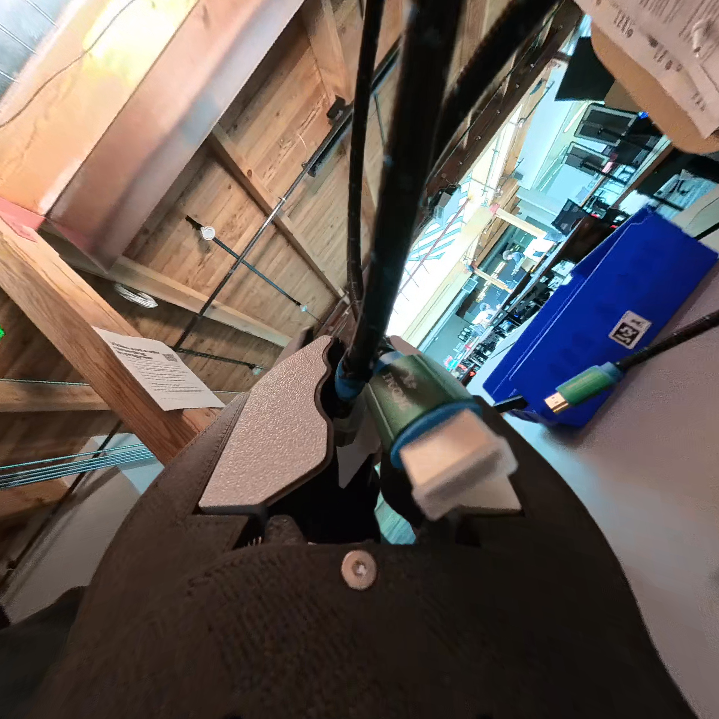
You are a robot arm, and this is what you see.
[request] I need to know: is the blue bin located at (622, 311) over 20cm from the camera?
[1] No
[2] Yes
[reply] 2
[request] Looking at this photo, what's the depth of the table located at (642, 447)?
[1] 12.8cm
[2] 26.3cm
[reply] 2
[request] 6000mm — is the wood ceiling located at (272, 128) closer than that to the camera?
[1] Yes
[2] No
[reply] 1
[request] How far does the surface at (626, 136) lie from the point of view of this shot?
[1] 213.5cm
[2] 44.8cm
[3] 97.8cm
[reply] 1
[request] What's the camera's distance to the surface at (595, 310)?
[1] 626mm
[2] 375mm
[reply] 2
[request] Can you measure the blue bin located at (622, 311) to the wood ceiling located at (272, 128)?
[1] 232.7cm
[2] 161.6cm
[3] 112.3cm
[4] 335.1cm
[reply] 4
